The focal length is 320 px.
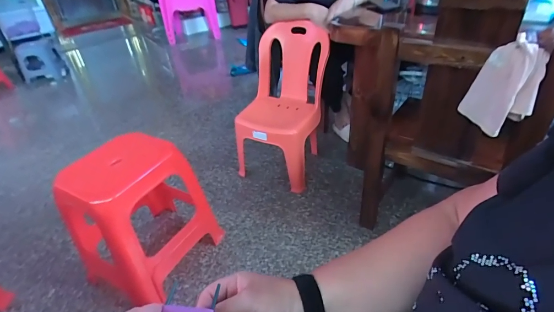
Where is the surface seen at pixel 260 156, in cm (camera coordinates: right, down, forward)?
(-8.9, 0.1, 168.6)

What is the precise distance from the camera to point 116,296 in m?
1.103

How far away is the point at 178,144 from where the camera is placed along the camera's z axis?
189.1 cm

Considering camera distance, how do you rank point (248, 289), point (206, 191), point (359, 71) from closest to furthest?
point (248, 289), point (359, 71), point (206, 191)

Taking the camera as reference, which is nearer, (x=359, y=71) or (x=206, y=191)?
(x=359, y=71)

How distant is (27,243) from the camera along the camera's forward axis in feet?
4.363

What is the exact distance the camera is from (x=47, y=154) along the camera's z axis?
1817 millimetres

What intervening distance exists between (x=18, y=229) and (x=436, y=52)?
1789 mm

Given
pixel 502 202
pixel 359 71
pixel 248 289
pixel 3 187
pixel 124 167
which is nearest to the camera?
pixel 502 202

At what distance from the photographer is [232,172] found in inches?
63.34

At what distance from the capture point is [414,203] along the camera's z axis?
141.5cm

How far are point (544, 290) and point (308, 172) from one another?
136.3 centimetres

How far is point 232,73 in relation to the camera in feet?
8.132

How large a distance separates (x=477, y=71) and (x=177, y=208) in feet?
3.926

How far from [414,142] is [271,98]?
73.6 cm

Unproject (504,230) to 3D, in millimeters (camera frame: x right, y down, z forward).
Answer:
(165, 54, 230)

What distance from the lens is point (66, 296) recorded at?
1.094 m

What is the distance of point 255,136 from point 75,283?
2.795 feet

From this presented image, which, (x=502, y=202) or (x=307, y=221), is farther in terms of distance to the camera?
(x=307, y=221)

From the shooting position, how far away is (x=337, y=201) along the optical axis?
4.585 ft

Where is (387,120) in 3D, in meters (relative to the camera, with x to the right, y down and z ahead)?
(0.351, -0.110, 1.003)

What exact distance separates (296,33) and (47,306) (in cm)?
141.2
